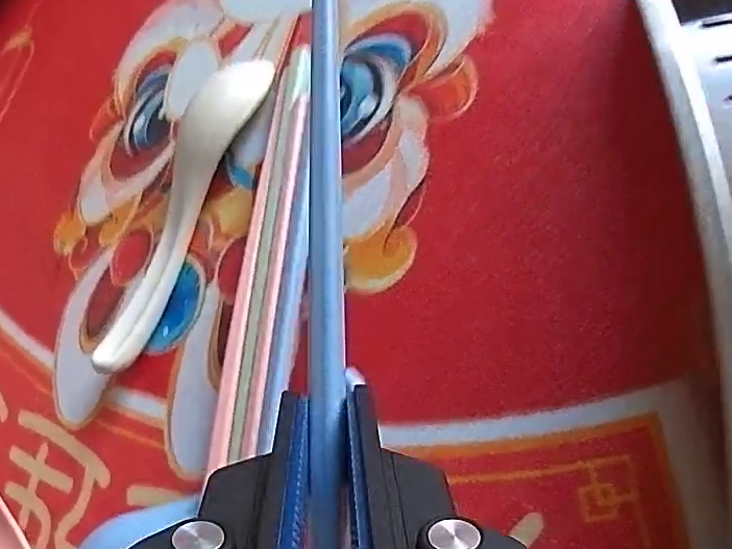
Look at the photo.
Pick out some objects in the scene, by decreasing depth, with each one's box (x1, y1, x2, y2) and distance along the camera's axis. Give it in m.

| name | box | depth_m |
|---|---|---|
| white spoon | [91, 59, 275, 373] | 0.260 |
| pink chopstick | [208, 76, 288, 472] | 0.203 |
| pink chopstick | [239, 92, 309, 456] | 0.198 |

